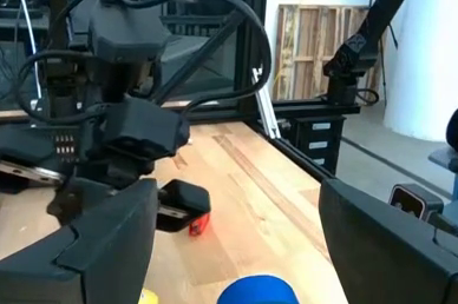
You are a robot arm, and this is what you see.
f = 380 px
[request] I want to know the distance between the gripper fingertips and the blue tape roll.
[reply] Roughly 0.185 metres.
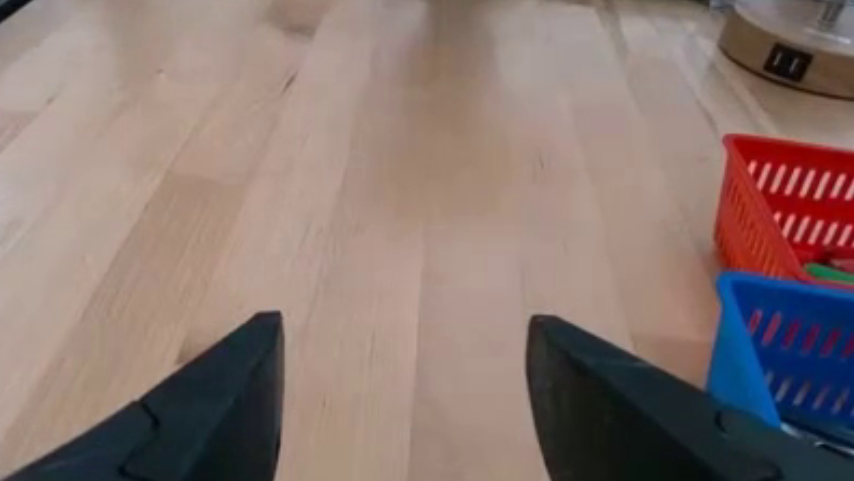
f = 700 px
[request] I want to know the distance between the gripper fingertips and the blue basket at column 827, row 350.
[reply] Roughly 0.226 metres.
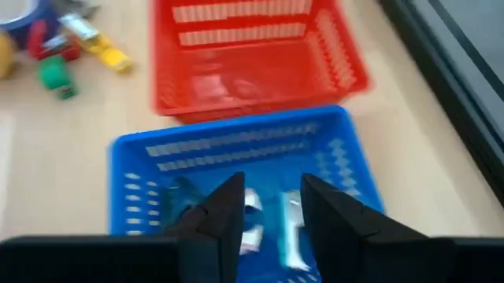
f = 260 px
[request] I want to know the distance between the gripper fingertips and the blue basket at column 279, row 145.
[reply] Roughly 0.090 metres.
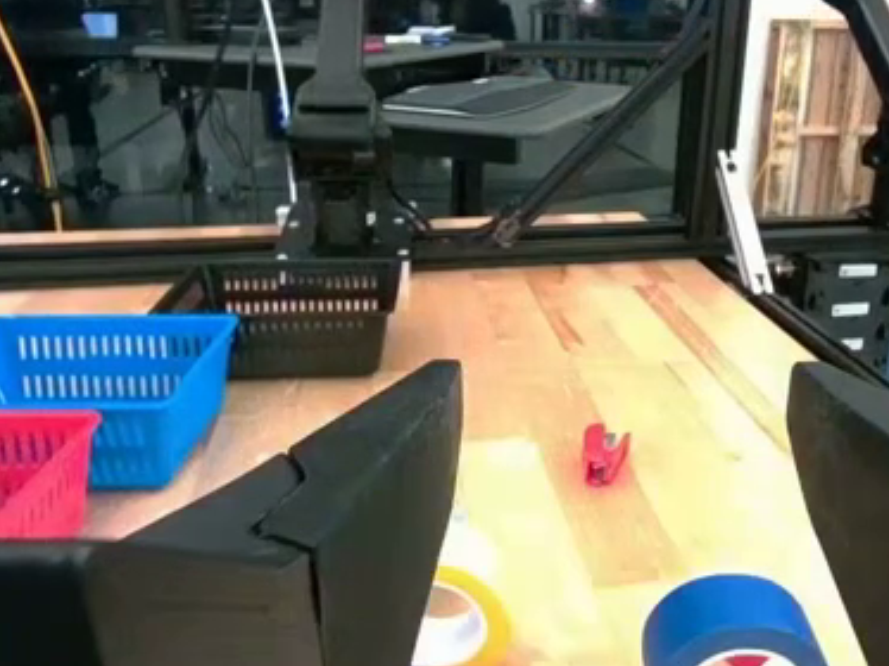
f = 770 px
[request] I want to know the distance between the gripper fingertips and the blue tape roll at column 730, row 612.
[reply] Roughly 0.190 metres.
